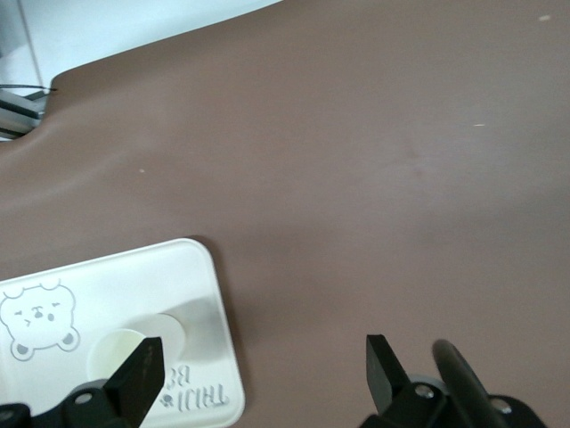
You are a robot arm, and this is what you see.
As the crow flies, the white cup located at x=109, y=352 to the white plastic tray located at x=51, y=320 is 10.2 cm.
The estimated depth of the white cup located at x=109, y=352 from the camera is 38.7 cm.
